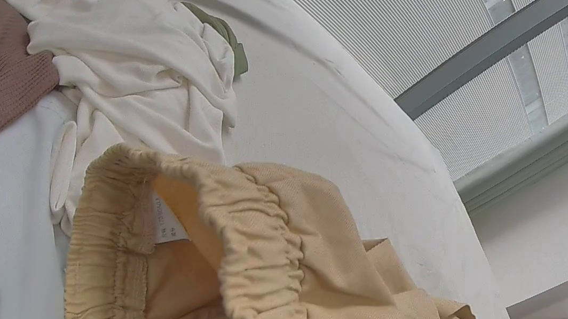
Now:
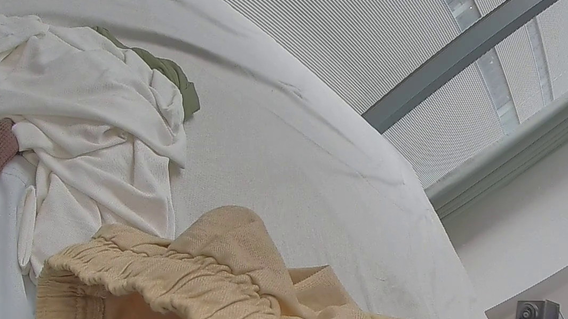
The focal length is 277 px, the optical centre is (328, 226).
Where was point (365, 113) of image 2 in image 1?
[397, 99]
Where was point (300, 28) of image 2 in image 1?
[337, 7]
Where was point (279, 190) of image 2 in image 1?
[325, 162]
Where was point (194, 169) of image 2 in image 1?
[243, 131]
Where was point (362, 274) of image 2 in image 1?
[402, 257]
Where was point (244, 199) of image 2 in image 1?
[292, 166]
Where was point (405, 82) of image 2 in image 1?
[440, 69]
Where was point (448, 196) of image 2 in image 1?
[473, 192]
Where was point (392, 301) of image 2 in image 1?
[429, 285]
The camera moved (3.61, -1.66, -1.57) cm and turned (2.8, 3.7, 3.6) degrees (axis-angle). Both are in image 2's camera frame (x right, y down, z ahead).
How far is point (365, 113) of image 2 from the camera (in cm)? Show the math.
In image 1: (397, 99)
Lens distortion: too large to triangulate
Depth by eye ≈ 148.1 cm
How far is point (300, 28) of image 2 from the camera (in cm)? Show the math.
In image 1: (337, 7)
Lens distortion: too large to triangulate
Depth by eye ≈ 102.6 cm
